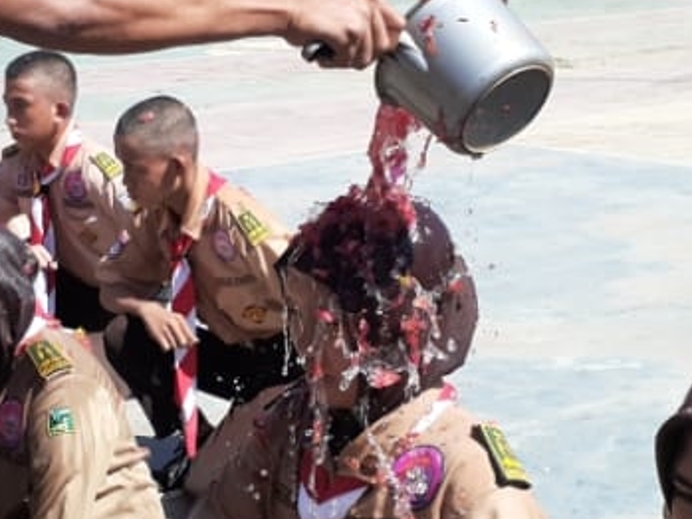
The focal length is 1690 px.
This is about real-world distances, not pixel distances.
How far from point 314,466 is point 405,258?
1.26ft

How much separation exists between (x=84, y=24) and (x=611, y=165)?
8611mm

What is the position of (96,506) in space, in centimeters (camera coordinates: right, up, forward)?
(-53, -53, 356)

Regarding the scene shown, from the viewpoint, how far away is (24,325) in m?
3.59

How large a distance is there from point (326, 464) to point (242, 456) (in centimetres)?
26

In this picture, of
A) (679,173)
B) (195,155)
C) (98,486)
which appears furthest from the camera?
(679,173)

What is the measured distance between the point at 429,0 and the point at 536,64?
20cm

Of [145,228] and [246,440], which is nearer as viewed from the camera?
[246,440]

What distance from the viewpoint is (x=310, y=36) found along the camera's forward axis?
7.79ft

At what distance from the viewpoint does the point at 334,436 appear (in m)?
2.83

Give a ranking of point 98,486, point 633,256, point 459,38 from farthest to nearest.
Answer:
point 633,256 > point 98,486 > point 459,38

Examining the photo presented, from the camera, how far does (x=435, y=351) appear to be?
283 cm

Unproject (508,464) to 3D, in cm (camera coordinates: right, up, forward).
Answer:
(26, -33, 271)

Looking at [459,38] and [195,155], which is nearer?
[459,38]

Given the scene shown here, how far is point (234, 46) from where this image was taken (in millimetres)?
19807

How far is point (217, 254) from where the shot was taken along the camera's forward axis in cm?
549

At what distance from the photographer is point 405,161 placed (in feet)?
9.75

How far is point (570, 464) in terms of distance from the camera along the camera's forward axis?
5.32 meters

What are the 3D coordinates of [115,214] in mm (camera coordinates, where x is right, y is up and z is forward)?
(-815, 158, 5962)

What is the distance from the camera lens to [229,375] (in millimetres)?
5728

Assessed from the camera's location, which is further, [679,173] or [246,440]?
[679,173]

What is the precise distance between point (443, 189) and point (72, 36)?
25.3 feet

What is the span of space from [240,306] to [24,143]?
1.13 m
